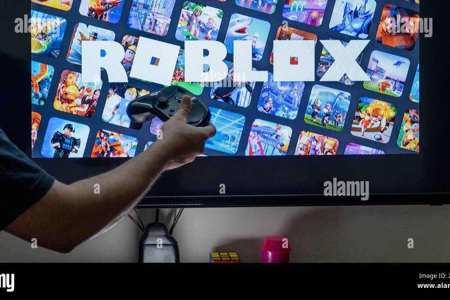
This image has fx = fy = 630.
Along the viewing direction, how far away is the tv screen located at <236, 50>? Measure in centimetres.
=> 122.2cm
